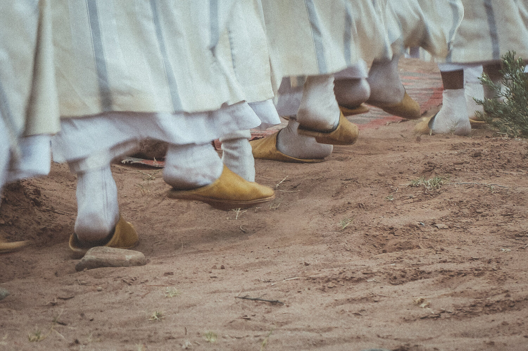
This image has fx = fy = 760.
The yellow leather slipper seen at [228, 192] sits 1.93 m from the camera.
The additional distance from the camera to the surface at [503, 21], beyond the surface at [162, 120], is 1.11 m.
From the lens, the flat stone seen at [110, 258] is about 1.78 m away.
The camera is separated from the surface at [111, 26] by 1.71 m.
